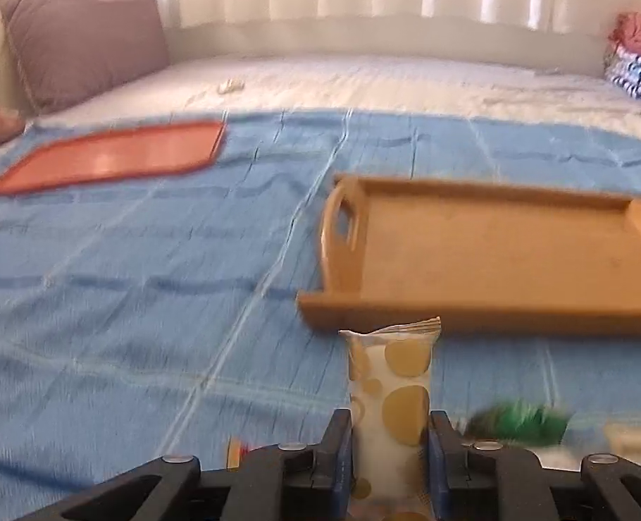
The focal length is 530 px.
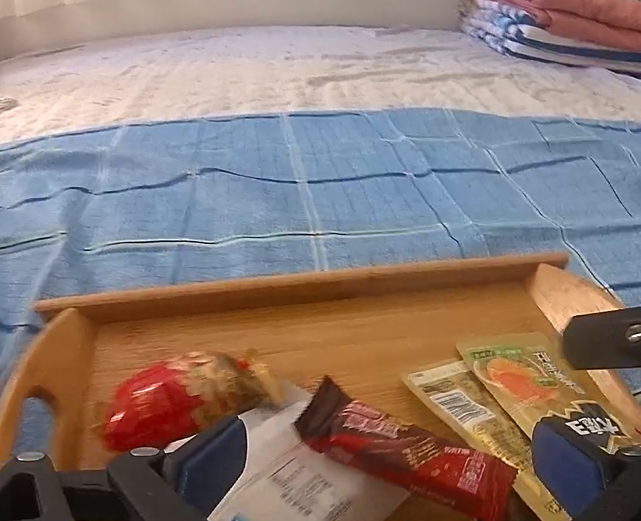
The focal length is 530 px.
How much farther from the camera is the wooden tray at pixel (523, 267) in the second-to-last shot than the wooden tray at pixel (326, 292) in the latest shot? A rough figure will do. 9 cm.
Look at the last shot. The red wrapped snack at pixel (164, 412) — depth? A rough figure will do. 22 cm.
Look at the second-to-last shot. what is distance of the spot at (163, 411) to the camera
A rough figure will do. 30 cm.
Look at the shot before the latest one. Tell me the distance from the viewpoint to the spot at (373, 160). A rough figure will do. 70 cm.
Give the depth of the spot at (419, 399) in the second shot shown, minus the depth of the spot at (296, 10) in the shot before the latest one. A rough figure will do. -136 cm.
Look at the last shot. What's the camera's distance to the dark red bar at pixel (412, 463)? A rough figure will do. 19 cm.
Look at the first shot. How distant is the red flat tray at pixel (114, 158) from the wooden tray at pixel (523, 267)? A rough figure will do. 62 cm.
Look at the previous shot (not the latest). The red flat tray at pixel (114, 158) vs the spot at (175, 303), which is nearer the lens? The spot at (175, 303).
